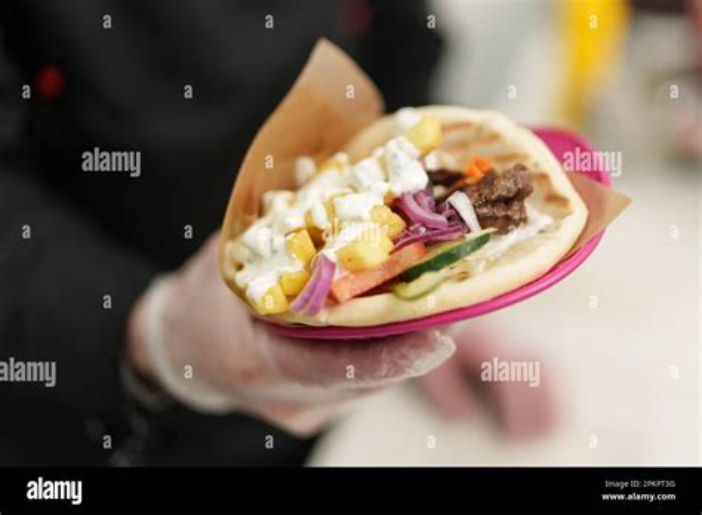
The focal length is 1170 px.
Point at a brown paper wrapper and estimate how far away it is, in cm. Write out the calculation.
Pixel: (329, 129)
Endpoints: (258, 132), (628, 200)
Apparent size = √((628 - 258)² + (200 - 132)²) = 376 px
Physical size ≈ 21.9 cm
Depth = focal length × physical size / apparent size = 1170 × 21.9 / 376 = 68.1 cm
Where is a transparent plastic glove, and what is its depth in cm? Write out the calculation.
Pixel: (256, 357)
Endpoints: (129, 327), (431, 369)
Apparent size = √((431 - 129)² + (369 - 327)²) = 305 px
Physical size ≈ 19.3 cm
Depth = focal length × physical size / apparent size = 1170 × 19.3 / 305 = 74.0 cm
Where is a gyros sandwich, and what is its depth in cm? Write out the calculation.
Pixel: (408, 222)
Endpoints: (224, 273), (567, 178)
Apparent size = √((567 - 224)² + (273 - 178)²) = 356 px
Physical size ≈ 18.3 cm
Depth = focal length × physical size / apparent size = 1170 × 18.3 / 356 = 60.1 cm
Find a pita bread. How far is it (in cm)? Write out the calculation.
Pixel: (493, 270)
Endpoints: (286, 323), (550, 151)
Apparent size = √((550 - 286)² + (323 - 151)²) = 315 px
Physical size ≈ 16.3 cm
Depth = focal length × physical size / apparent size = 1170 × 16.3 / 315 = 60.5 cm
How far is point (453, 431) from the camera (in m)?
0.908
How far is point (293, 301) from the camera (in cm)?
58.1
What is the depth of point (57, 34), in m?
0.816
